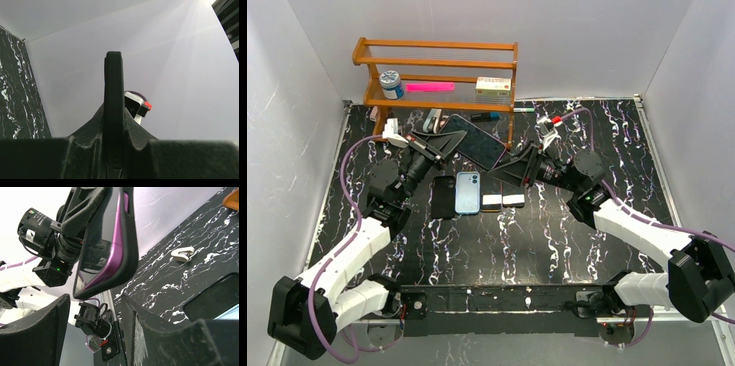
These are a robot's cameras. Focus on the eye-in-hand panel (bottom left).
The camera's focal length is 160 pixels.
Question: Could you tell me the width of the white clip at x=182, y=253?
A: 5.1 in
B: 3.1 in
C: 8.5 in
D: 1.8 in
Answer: D

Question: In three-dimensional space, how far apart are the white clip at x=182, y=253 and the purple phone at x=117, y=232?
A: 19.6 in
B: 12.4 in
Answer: A

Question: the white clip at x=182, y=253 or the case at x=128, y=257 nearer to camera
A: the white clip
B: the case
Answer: B

